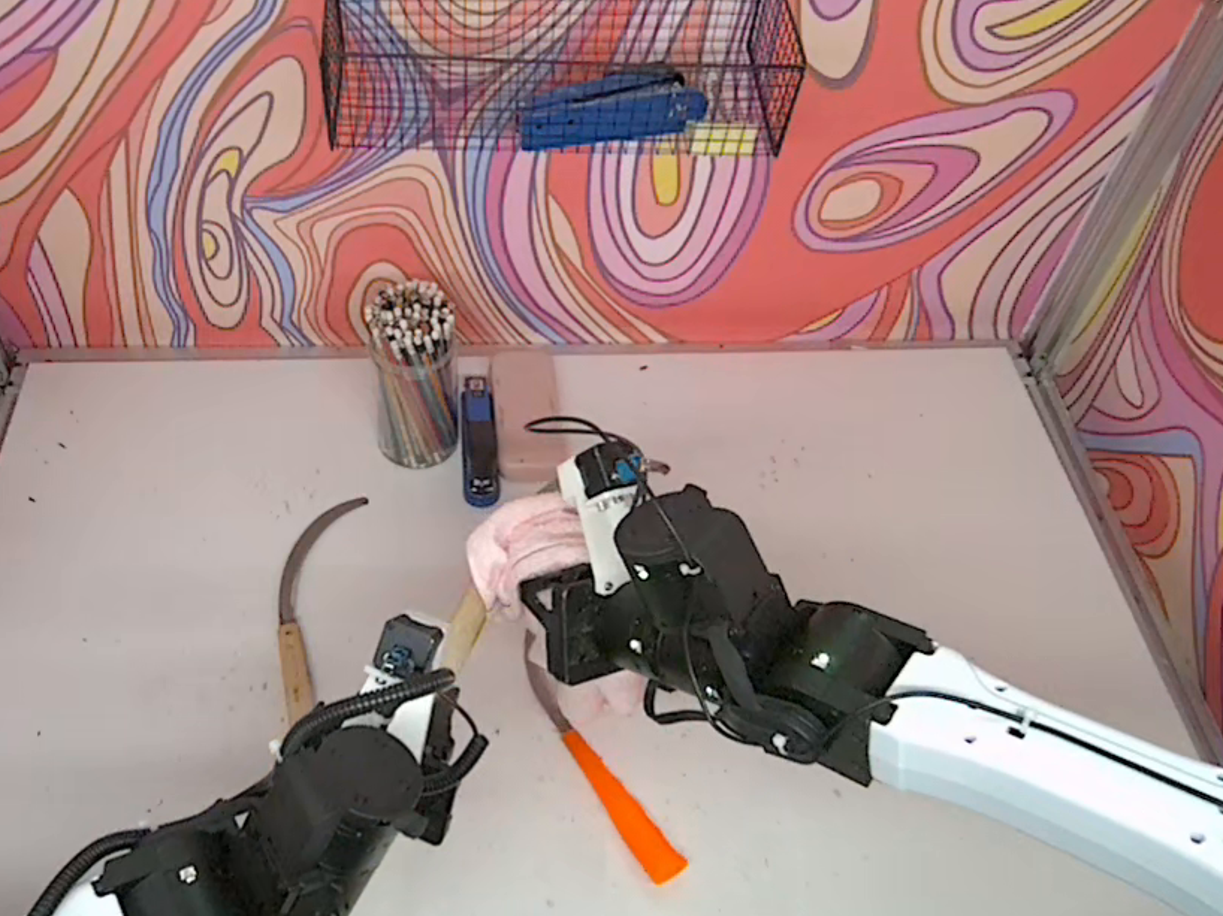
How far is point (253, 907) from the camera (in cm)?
56.9
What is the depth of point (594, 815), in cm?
89.5
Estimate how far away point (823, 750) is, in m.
0.551
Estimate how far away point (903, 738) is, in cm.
52.4
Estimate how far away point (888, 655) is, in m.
0.563
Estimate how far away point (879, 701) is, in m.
0.527
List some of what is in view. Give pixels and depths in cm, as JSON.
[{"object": "blue stapler", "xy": [479, 407], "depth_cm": 114.0}, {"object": "cup of coloured pencils", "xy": [416, 399], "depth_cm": 105.1}]
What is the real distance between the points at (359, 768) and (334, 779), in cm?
1.6
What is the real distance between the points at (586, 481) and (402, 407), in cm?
40.3
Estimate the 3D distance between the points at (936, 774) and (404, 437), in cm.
66.2
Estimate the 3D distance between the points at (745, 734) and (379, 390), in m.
0.589
